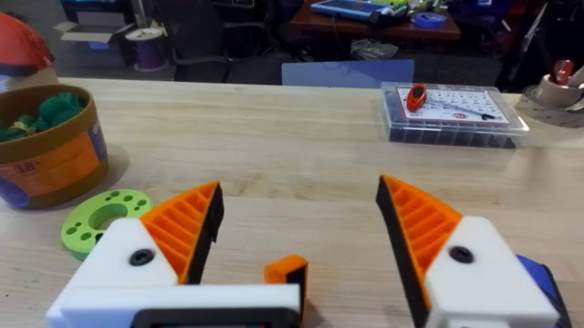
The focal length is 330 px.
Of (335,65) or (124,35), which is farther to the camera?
(124,35)

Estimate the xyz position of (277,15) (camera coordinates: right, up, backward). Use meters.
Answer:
(-0.124, 0.988, -2.294)

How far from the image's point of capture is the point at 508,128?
18.67 inches

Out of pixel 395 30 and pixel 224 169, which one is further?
pixel 395 30

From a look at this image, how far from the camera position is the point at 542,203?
411 millimetres

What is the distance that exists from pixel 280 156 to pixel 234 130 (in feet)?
0.316

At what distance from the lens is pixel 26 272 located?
0.318 m

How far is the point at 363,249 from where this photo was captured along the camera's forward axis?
0.352 m

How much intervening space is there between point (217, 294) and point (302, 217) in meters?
0.295

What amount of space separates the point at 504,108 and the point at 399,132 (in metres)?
0.177

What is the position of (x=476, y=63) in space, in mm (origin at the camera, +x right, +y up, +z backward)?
(1623, 866, -2996)

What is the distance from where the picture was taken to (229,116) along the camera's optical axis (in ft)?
1.813

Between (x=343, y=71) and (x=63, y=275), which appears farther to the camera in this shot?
(x=343, y=71)

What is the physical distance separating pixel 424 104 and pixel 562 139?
22.1 cm

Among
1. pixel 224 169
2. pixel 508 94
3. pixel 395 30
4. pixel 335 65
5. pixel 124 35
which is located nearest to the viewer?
pixel 224 169

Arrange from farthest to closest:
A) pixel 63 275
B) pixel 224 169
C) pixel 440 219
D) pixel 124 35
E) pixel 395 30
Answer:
pixel 124 35, pixel 395 30, pixel 224 169, pixel 63 275, pixel 440 219

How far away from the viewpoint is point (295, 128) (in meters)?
0.528

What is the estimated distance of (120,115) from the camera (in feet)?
1.781

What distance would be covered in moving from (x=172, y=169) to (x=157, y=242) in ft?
1.104

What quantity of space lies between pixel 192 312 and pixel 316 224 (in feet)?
0.963

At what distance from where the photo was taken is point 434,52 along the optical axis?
3060mm

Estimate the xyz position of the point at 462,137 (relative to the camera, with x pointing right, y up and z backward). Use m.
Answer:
(0.242, 0.033, -0.487)

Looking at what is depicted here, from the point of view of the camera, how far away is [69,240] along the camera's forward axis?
32.7 cm
